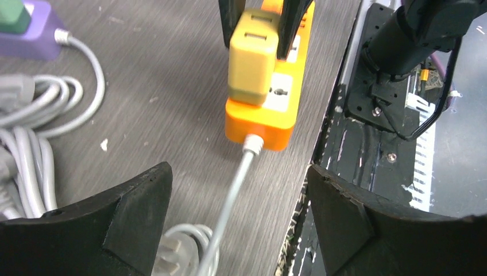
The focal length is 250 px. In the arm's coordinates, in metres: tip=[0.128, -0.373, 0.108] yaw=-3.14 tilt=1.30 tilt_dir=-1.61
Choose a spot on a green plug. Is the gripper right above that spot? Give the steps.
Green plug: at (14, 14)
Where the gripper would land: (235, 177)
Gap right in the picture ~ -0.191 m
Gap up in the picture ~ 0.140 m
Picture right, in the arm's axes = (cos(yaw), sin(yaw)) = (cos(-3.14), sin(-3.14)) = (-1.000, -0.002)
Picture up, in the arm's axes = (-sin(yaw), cos(yaw)) = (0.002, -1.000)
Move = gap right * picture right + gap up * picture up = -0.191 * (-1.000, -0.002) + 0.140 * (0.002, -1.000) = (0.191, -0.140) m
Target = tip + move = (0.128, -0.373) + (0.191, -0.140) = (0.319, -0.513) m
Length of the move = sqrt(0.191**2 + (-0.140)**2) = 0.237 m
Lined up (within 0.02 m)? 0.237 >= 0.02, so no
